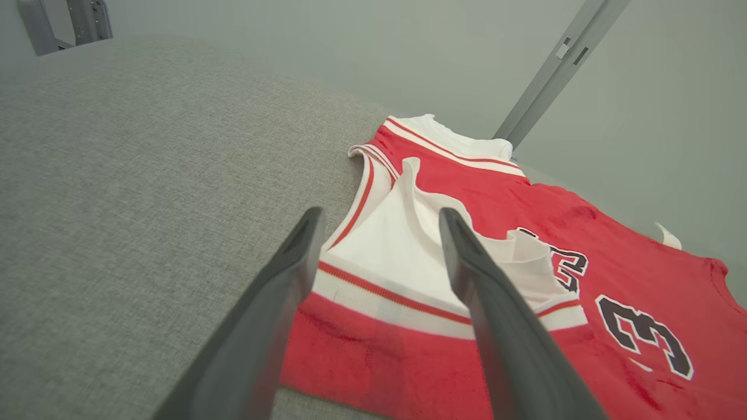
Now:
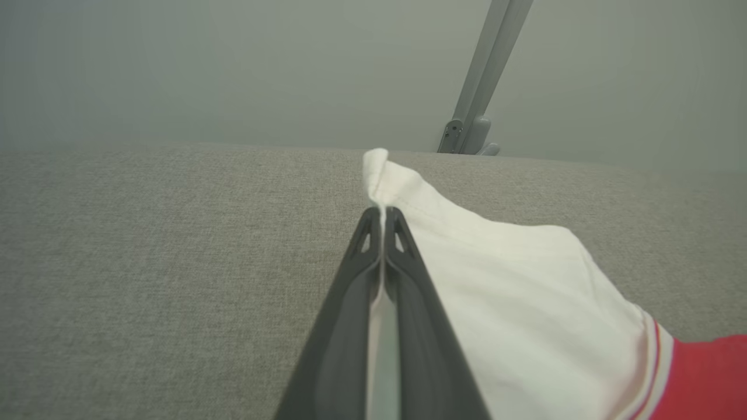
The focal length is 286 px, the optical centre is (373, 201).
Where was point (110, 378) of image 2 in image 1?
[294, 138]
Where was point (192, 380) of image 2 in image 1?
[332, 154]
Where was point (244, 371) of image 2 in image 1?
[356, 162]
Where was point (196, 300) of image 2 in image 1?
[335, 132]
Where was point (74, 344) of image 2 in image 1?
[277, 121]
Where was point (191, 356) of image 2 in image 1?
[332, 147]
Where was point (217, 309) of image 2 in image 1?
[345, 138]
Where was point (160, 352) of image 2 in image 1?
[318, 140]
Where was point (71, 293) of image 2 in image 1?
[274, 105]
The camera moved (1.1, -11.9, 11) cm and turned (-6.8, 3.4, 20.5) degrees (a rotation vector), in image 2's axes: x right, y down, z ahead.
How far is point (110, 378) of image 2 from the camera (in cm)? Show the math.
In image 1: (294, 138)
Lens distortion: too large to triangulate
Estimated depth ≈ 10.7 cm
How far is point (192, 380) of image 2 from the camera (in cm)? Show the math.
In image 1: (332, 154)
Lens distortion: small
Corrected for the turn = (332, 154) rotated by (6.8, -3.4, -20.5) degrees = (293, 139)
Shift in y = 139 - 380 = -241 px
Pixels from centre = 139 - 201 = -62 px
Depth = (focal length * move down - pixels from centre * move ahead) / shift = (286 * (-11.9) - (-62) * 11) / (-241) = (-3403.4 - (-682)) / (-241) = -2721.4 / (-241) = 11.3 cm
